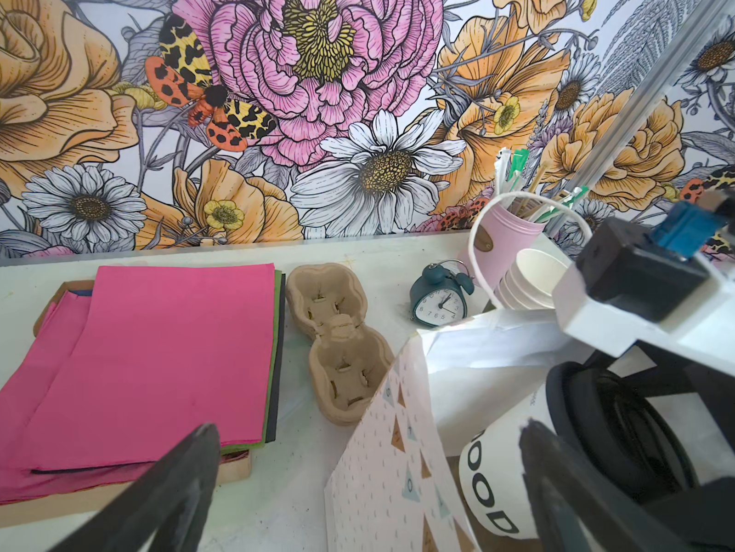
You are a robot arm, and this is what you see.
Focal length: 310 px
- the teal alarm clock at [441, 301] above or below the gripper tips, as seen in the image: above
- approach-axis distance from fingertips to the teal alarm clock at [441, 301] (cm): 34.7
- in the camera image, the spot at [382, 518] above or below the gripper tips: below
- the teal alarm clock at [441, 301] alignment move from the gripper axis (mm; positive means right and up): (114, -176)
